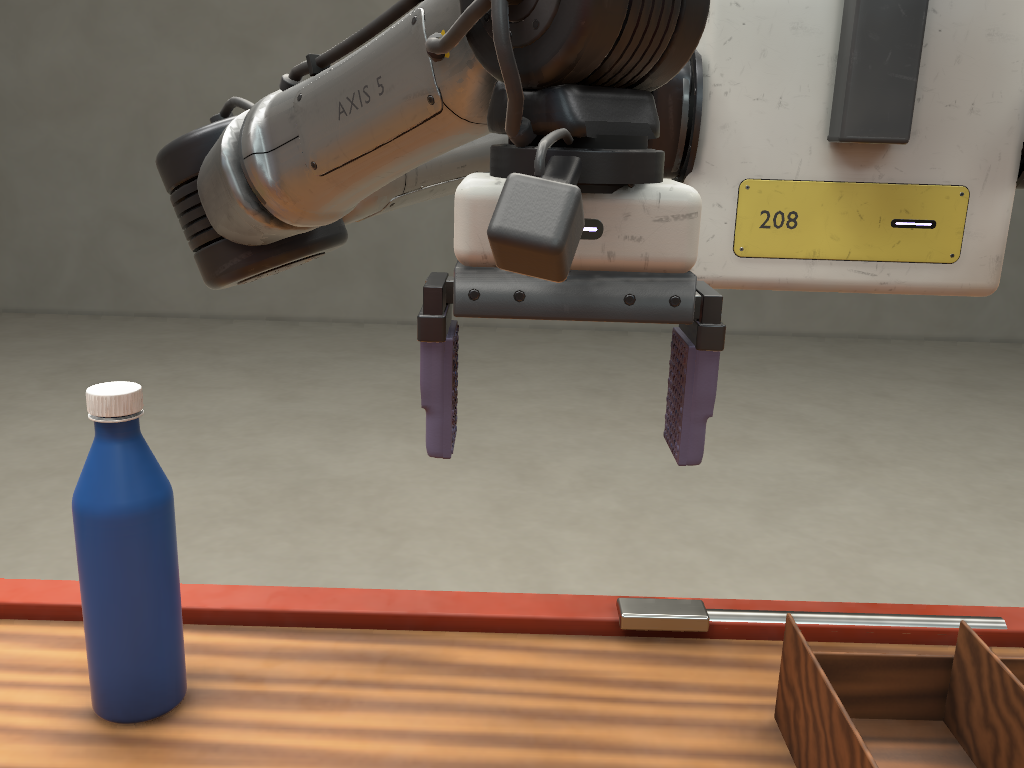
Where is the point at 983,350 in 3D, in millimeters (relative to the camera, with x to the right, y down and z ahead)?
(2881, -205, 5688)

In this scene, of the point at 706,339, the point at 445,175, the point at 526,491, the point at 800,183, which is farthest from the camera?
the point at 526,491

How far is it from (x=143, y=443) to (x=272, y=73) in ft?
17.670

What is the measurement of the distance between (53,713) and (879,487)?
323.2cm

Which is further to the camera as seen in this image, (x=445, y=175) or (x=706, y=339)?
(x=445, y=175)

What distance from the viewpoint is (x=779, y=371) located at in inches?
197.70

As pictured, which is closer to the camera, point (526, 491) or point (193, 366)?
point (526, 491)

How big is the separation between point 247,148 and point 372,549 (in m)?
2.382

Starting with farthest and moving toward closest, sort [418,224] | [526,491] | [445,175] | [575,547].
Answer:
[418,224]
[526,491]
[575,547]
[445,175]

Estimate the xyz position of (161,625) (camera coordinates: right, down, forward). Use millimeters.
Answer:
(-225, 155, 597)

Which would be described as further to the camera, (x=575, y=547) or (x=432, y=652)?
(x=575, y=547)

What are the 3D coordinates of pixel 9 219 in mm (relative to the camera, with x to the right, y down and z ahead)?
(-3088, -1011, 5720)

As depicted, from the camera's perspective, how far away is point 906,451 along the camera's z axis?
12.452 ft

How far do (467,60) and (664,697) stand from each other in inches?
18.30

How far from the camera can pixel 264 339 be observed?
211.65 inches

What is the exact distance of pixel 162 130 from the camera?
5.579 m

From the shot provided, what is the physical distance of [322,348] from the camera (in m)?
5.207

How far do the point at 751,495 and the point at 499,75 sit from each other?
3.092 metres

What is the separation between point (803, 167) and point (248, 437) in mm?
3187

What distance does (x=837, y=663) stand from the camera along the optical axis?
62.0 centimetres

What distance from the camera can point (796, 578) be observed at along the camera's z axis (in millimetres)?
2673

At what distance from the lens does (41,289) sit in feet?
19.143

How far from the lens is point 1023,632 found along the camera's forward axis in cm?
72.9
